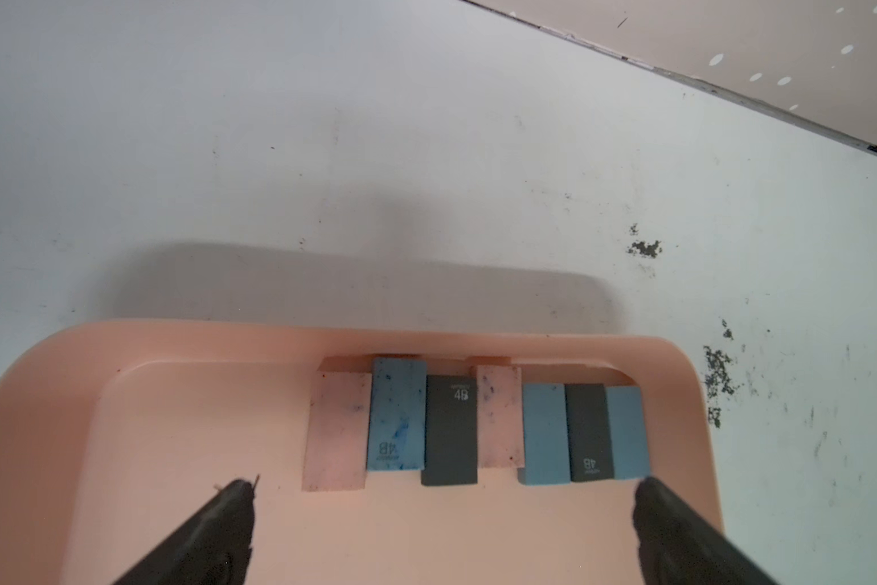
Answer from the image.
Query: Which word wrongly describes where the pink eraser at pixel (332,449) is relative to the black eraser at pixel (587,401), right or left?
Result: Right.
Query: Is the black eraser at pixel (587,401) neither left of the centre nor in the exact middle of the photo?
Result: Yes.
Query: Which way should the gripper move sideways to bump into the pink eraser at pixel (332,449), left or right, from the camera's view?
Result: Left.
